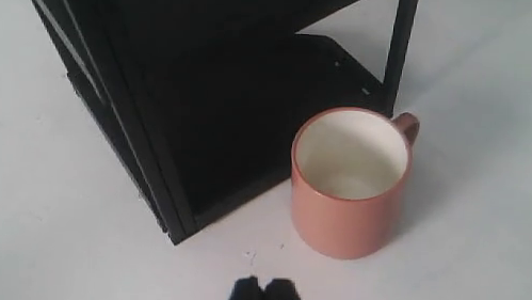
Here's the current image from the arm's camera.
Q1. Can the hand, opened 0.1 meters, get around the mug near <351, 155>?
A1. yes

